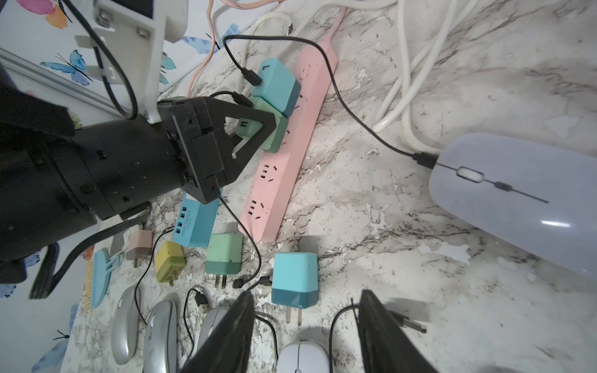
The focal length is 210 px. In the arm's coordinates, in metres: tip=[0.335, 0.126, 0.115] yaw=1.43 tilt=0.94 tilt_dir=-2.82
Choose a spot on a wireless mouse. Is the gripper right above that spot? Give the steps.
Wireless mouse: at (517, 200)
Where the gripper would land: (366, 286)
Gap right in the image ≈ 0.104 m
Gap up in the image ≈ 0.052 m
Image right, in the arm's axes = (cos(yaw), sin(yaw)) = (cos(1.43), sin(1.43)) = (0.140, 0.990)
Image up, in the arm's axes = (-sin(yaw), cos(yaw)) = (-0.990, 0.140)
Move = gap right × image right + gap up × image up = 0.104 × (0.140, 0.990) + 0.052 × (-0.990, 0.140) = (-0.037, 0.110) m
New position = tip + move = (0.335, 0.126) + (-0.037, 0.110) = (0.298, 0.236) m
Length of the move = √((-0.037)² + 0.110²) = 0.116 m
Lined up (within 0.02 m)? 0.116 ≥ 0.02, so no
